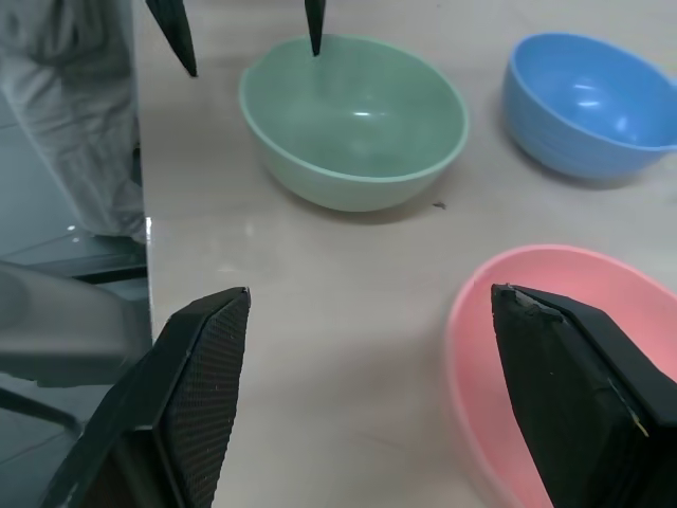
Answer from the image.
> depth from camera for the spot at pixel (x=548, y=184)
29.9 centimetres
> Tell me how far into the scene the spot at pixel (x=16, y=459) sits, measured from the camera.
75.4 centimetres
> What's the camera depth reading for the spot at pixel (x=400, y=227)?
25.8 centimetres
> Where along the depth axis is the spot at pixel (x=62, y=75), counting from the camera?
75.1 centimetres
